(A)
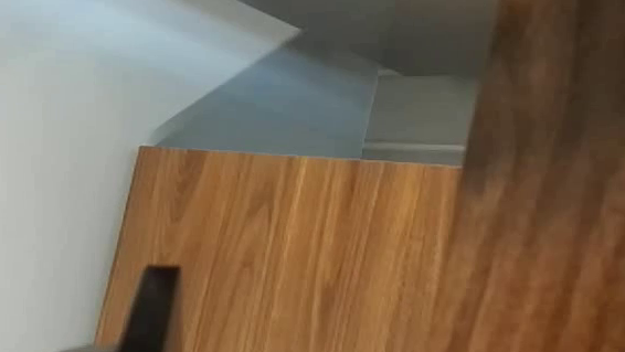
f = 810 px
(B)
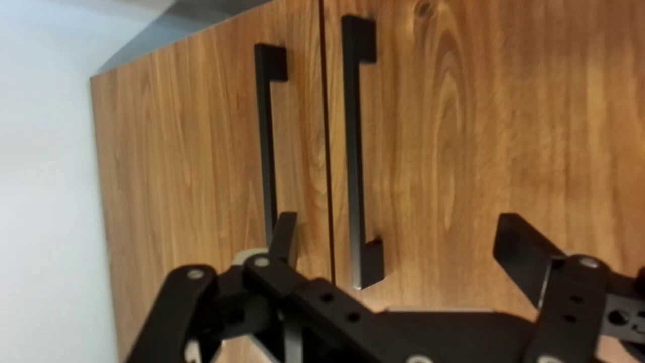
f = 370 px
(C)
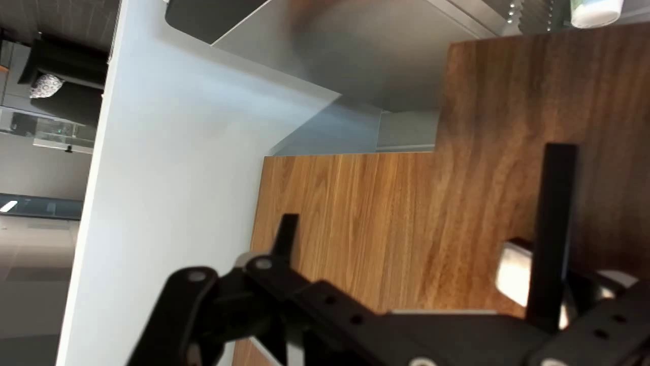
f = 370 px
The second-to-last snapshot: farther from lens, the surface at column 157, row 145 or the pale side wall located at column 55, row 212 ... The pale side wall located at column 55, row 212.
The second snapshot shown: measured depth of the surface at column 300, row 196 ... 37 centimetres.
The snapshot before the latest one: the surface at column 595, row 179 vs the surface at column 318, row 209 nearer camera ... The surface at column 595, row 179.
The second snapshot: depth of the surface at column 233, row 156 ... 44 centimetres.
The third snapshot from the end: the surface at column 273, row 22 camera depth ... 101 centimetres.
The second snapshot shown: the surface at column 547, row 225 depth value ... 24 centimetres.
